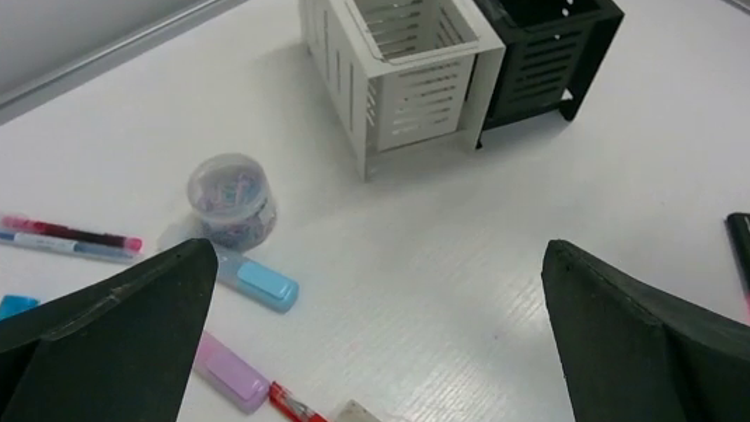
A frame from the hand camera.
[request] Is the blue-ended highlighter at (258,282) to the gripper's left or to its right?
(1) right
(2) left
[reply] (2)
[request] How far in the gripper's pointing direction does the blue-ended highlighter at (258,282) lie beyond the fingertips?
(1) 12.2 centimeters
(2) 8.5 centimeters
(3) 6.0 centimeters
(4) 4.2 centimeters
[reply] (1)
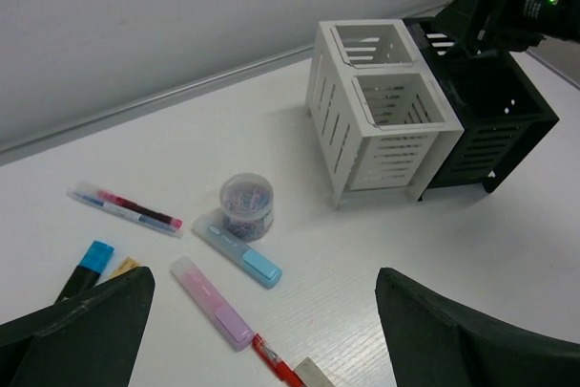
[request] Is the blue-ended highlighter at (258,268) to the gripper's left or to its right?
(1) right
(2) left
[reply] (2)
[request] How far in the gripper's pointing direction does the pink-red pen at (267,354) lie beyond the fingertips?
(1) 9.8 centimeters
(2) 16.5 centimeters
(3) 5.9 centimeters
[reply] (3)
